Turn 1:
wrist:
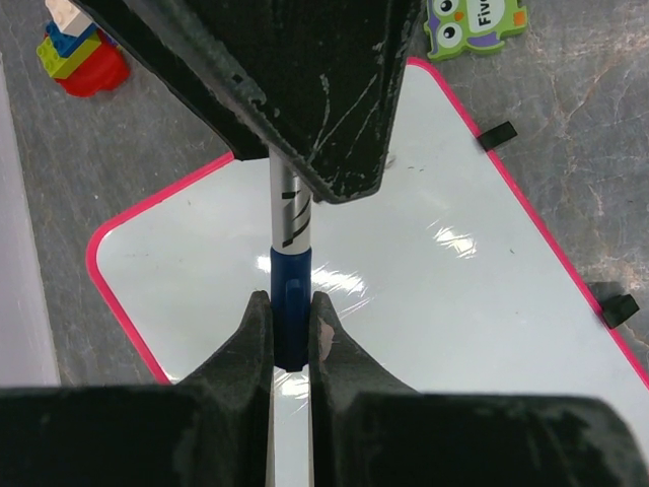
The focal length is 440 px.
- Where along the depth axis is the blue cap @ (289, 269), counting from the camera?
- 11.2 cm
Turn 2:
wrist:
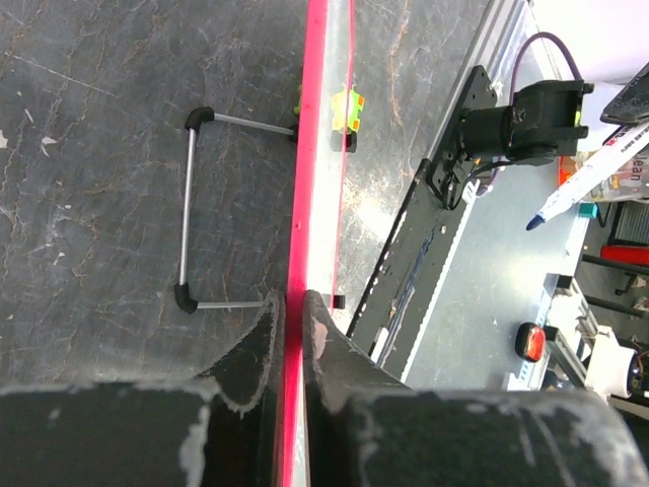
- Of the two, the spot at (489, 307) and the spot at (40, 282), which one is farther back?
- the spot at (489, 307)
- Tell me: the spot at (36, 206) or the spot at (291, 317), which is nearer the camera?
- the spot at (291, 317)
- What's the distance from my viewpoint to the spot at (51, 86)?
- 26.3 cm
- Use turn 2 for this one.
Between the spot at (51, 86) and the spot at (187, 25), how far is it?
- 11.1 cm
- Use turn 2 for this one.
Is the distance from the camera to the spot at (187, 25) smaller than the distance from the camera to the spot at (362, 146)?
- yes
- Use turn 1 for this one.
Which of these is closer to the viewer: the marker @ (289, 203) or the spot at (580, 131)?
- the marker @ (289, 203)
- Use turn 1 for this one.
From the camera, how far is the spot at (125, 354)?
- 54.2 cm
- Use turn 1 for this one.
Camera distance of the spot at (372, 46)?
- 6.8 cm
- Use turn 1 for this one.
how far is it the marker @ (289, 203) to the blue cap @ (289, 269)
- 1.8 cm
